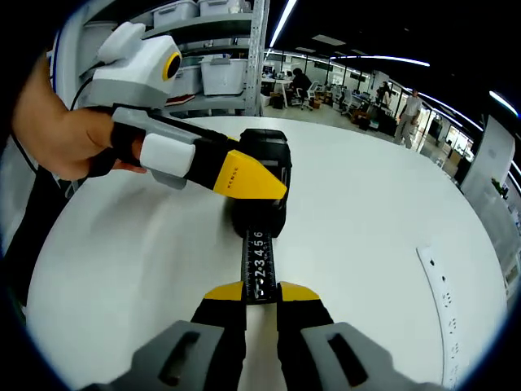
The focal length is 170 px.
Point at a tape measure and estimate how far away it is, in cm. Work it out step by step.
Location: (257, 270)
Edges: (241, 267), (274, 264)
Size in pixels = sqrt((274 - 241)^2 + (267 - 264)^2) = 33 px
Actual size ≈ 2.5 cm
Depth = focal length * actual size / size in pixels = 170 * 2.5 / 33 = 12.9 cm
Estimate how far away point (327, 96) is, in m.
4.79
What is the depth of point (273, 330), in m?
0.10
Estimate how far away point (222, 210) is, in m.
0.19
